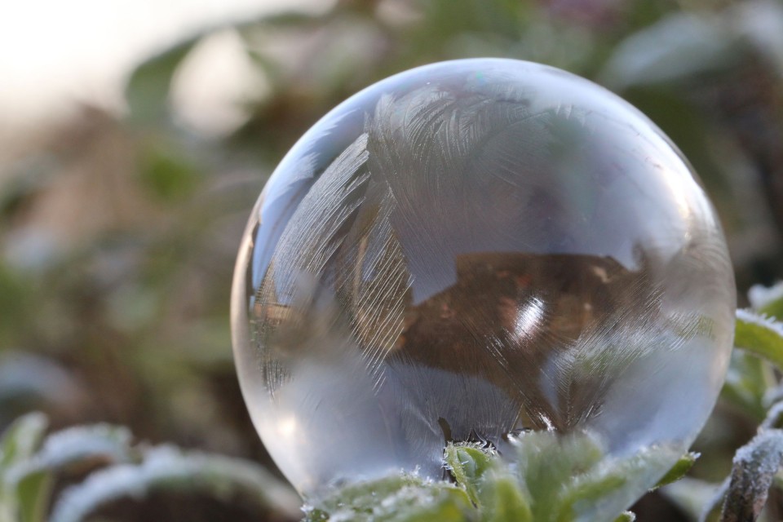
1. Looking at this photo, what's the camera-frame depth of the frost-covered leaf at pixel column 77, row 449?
approx. 20.4 centimeters
